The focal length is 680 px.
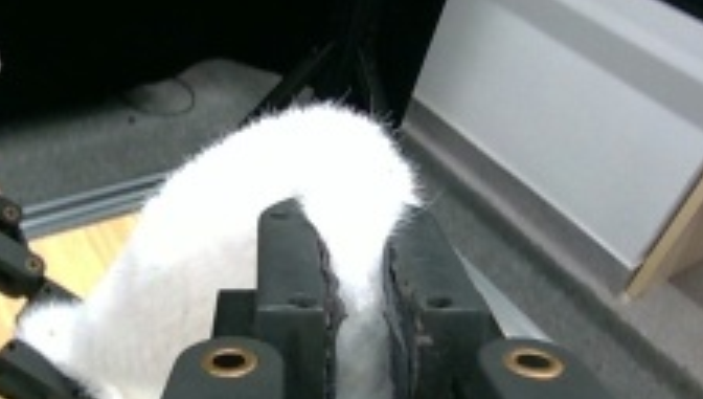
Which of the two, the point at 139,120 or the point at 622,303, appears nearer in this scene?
the point at 622,303

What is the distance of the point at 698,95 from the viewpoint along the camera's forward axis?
51.61 inches

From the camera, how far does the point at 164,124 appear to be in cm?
171.0

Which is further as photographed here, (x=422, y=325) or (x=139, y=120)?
(x=139, y=120)

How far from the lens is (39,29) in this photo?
1385 mm

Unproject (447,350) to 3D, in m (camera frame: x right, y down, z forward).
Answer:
(0.011, 0.017, 0.080)

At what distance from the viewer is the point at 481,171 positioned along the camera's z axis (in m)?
1.754

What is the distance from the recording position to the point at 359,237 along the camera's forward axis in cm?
10.4

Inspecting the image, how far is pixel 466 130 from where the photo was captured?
1773 millimetres

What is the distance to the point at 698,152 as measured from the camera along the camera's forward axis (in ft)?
4.399

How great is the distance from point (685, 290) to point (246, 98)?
1181 millimetres

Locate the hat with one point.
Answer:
(249, 212)

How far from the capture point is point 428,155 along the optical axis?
1.844 meters

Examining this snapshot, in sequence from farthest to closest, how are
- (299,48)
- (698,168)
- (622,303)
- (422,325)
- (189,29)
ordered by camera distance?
(299,48), (189,29), (622,303), (698,168), (422,325)

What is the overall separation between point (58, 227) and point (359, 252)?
136.1 centimetres

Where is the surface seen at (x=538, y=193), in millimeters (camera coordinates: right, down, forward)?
(431, -14, 1648)

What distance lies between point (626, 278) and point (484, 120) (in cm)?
48.6

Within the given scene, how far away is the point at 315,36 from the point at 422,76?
0.311 metres
